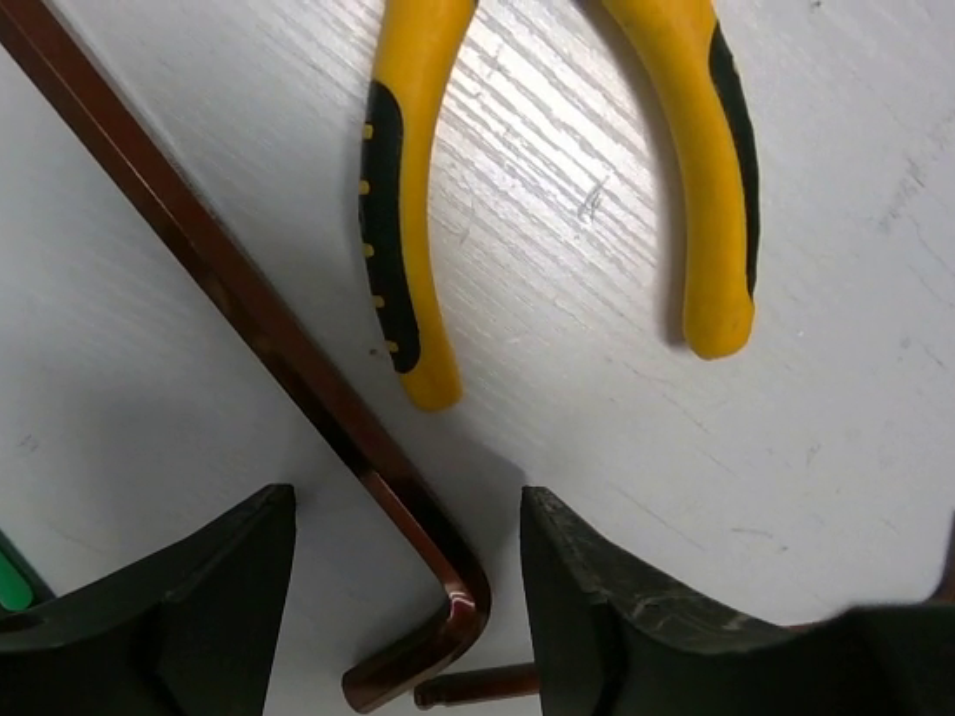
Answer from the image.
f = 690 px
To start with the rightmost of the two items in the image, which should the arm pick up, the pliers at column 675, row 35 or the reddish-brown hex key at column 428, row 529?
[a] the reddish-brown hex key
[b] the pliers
[b]
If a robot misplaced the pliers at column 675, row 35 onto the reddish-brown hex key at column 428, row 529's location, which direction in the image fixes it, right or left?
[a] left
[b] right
[b]
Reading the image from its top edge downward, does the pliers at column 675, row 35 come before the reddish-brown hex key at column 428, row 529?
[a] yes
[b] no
[a]
